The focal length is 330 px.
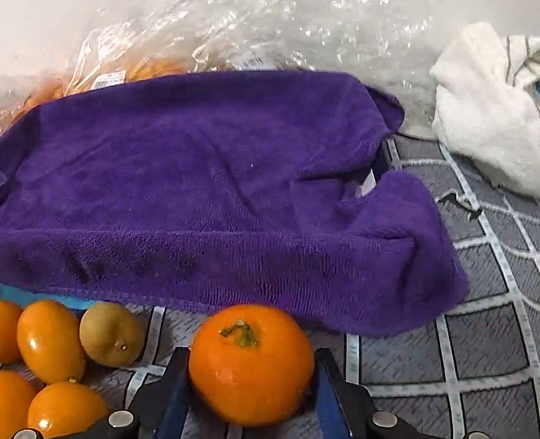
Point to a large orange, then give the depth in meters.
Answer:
(251, 372), 0.085 meters

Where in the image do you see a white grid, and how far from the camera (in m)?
[486, 327], 0.120 m

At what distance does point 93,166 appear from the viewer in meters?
0.227

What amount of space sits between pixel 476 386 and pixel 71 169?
0.963 feet

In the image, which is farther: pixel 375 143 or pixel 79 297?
pixel 375 143

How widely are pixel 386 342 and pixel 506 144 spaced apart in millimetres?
164

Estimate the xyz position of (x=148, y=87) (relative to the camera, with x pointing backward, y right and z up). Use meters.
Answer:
(-0.276, -0.110, 0.128)

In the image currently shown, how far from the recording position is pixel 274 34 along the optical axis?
0.322 metres

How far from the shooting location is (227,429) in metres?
0.097

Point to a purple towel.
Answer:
[193, 188]

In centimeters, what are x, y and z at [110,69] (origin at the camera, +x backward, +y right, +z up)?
(-34.4, -19.1, 19.5)

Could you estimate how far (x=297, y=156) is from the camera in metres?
0.218

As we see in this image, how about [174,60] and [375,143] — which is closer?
[375,143]

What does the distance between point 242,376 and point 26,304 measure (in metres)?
0.136

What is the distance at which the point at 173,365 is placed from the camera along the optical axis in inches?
3.67

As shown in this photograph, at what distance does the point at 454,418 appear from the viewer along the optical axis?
9.3cm

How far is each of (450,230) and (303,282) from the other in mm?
105

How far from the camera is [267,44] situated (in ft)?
1.011

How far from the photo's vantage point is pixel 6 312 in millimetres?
112

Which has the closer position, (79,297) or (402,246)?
(402,246)
